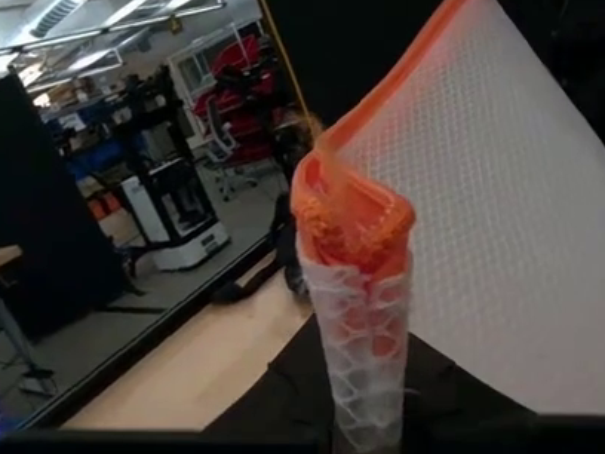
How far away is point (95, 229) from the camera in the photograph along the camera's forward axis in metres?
3.398

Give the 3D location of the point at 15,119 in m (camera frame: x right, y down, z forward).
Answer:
(-1.898, -0.710, 3.130)

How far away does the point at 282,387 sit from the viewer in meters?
0.065

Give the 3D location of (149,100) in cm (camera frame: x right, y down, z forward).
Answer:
(-109.6, -90.2, 341.7)

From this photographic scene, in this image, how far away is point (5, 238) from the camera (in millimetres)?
3037

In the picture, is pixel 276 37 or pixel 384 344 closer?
pixel 384 344

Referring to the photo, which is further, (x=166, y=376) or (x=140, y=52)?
(x=140, y=52)

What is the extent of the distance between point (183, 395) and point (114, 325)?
284.8 cm

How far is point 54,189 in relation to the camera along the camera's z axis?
3238 mm

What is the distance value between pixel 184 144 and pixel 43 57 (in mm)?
2008

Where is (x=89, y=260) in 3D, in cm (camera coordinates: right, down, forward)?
(-150.5, 23.7, 334.8)

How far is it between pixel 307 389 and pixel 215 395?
14.10 inches

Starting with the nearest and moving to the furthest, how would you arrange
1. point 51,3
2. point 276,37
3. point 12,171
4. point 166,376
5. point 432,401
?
point 432,401
point 166,376
point 276,37
point 12,171
point 51,3

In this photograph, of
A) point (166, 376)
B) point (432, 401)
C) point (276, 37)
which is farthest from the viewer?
point (276, 37)

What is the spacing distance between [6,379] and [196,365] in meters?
2.495

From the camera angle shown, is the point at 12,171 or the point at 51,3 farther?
the point at 51,3

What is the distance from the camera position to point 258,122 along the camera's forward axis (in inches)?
134.76

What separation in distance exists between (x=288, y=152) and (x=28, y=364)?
79.41 inches

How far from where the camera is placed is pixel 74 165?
3540 millimetres

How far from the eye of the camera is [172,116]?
3519 millimetres

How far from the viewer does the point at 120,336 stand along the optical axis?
9.203ft

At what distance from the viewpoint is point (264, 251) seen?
649 mm

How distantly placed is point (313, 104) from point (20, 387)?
2.087 m
